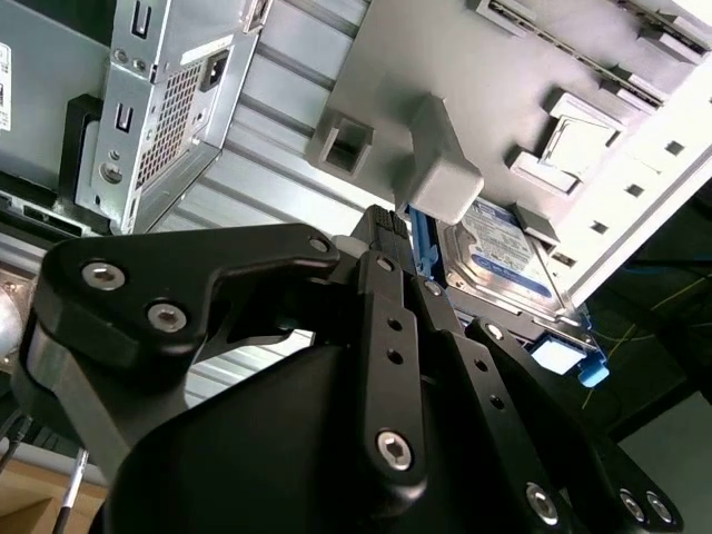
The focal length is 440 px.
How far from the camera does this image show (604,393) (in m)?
1.59

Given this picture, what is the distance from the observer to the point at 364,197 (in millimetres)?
373

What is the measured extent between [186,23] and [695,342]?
1.72 m

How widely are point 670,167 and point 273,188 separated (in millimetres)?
320

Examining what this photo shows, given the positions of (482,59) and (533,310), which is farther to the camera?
(482,59)

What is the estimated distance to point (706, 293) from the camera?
1.32 metres

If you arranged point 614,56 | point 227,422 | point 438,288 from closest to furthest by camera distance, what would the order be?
point 227,422 → point 438,288 → point 614,56

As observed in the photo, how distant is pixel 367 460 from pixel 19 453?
1119 millimetres

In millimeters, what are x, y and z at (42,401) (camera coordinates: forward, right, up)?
(78, -56, -25)

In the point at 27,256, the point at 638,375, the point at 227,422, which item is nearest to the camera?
the point at 227,422

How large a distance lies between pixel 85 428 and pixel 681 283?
1609 millimetres

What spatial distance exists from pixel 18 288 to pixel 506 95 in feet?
1.60

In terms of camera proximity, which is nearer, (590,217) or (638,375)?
(590,217)

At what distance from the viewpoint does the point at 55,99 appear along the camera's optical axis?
182 millimetres

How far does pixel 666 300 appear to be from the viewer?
4.415 ft

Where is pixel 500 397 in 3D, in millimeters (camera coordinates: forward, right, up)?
(87, 29, -26)

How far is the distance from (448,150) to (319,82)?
15.3 cm

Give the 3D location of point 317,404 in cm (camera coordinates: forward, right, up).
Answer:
(7.6, -0.6, -2.4)

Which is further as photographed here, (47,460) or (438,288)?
(47,460)

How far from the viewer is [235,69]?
309mm

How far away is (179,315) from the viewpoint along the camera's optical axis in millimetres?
73

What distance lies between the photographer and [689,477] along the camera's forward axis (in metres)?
1.44

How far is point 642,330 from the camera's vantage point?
1410mm
